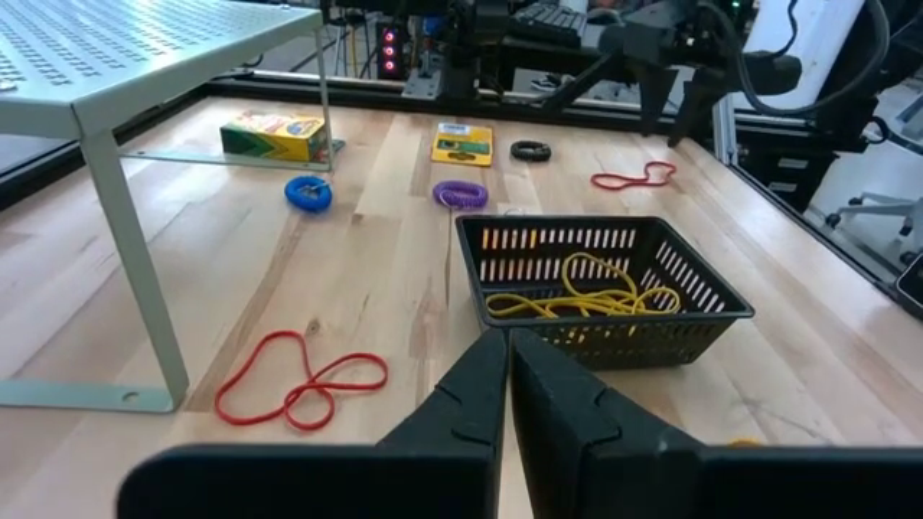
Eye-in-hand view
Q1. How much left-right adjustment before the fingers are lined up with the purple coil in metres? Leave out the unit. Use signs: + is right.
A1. -0.018

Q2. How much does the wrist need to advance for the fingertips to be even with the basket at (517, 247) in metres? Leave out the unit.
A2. 0.223

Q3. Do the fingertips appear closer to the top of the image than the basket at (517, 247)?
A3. no

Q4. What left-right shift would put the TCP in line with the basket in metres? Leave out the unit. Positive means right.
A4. 0.026

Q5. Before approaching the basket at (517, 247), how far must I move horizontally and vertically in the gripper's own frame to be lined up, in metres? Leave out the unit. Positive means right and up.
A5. (0.026, -0.048)

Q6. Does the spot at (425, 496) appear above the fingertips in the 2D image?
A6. no

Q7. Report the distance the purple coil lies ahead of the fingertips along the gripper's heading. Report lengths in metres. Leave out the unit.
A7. 0.363

